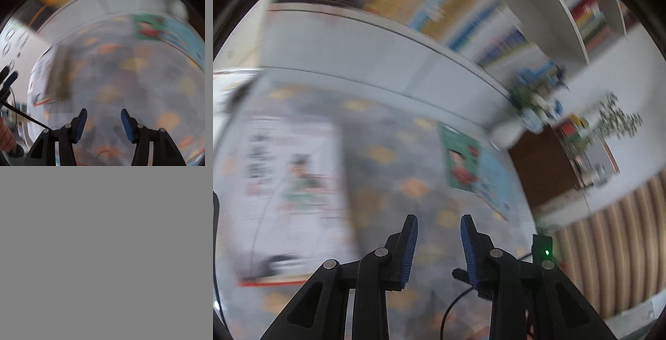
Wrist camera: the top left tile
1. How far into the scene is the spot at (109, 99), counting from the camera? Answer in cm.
16.9
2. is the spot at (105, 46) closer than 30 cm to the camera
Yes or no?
yes
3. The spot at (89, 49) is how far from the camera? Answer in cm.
23.3
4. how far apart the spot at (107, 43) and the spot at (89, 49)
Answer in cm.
6.1
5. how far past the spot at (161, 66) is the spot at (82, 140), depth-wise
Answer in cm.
3.5
